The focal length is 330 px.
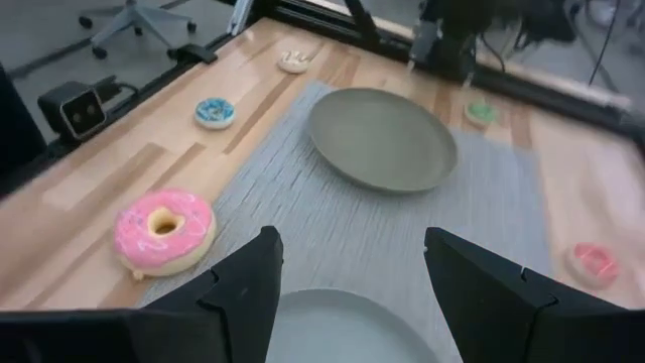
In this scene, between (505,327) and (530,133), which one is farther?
(530,133)

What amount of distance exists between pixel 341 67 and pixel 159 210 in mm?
400

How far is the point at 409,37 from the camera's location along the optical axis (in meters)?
0.649

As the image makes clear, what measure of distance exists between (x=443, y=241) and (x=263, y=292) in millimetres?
52

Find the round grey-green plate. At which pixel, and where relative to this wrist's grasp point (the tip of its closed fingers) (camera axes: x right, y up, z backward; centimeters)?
[383,140], offset (6.9, 7.5, -32.5)

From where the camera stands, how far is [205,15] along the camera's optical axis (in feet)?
7.666

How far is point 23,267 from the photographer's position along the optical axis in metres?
0.257

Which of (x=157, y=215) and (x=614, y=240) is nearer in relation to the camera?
(x=157, y=215)

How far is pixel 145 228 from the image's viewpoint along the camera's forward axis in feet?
0.883

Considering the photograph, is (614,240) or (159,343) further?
(614,240)

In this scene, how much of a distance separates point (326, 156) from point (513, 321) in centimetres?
31.1

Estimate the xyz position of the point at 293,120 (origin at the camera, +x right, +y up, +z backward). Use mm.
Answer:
(-40, 85, -441)

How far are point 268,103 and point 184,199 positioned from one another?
21.2cm

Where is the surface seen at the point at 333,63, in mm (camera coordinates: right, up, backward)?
(17, 210, -569)

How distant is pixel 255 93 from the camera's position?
469 mm

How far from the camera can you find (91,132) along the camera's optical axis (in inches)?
13.84

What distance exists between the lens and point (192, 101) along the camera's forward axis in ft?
1.416

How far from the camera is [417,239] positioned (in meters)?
0.345
